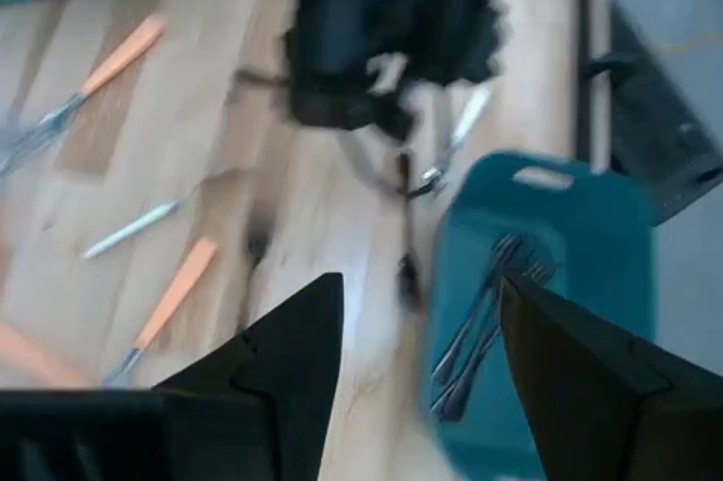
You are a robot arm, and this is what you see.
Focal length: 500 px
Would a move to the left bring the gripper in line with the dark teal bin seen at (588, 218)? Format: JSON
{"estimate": false}
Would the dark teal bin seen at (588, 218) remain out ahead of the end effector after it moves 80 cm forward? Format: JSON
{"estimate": false}
